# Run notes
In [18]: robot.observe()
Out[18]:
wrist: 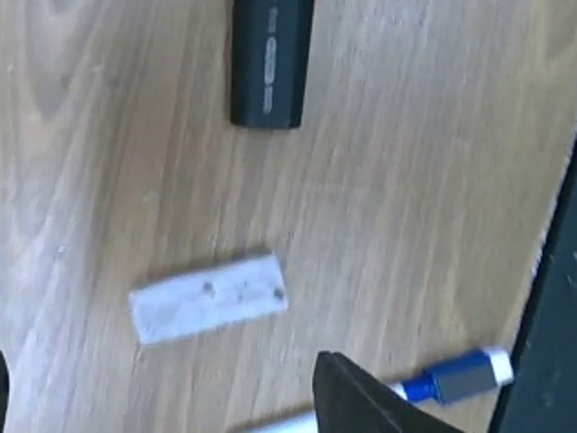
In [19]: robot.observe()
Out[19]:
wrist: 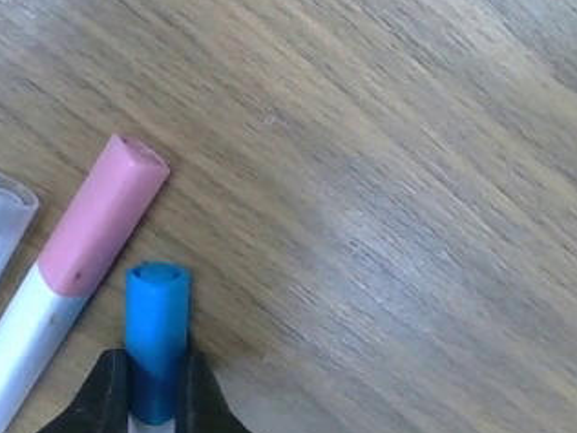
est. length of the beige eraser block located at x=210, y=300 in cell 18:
5.5 centimetres
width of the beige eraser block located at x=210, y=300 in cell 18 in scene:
2.1 centimetres
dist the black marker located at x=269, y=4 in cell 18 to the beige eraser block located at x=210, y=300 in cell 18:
9.9 centimetres
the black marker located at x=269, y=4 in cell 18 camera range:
22.7 centimetres
